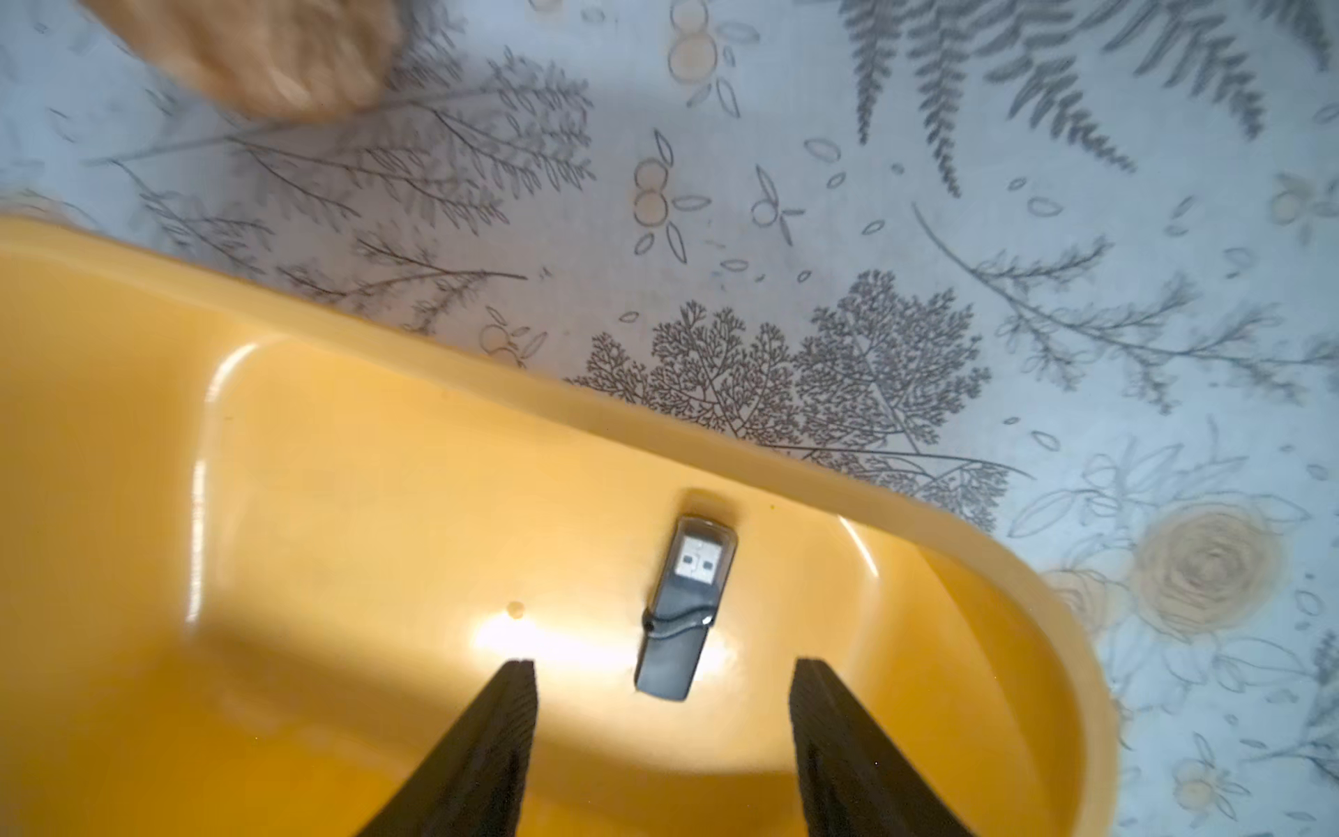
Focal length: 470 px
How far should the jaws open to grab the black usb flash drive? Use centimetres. 1.9 centimeters
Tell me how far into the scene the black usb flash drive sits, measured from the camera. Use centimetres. 13.8 centimeters
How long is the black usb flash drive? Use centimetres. 5.5 centimeters
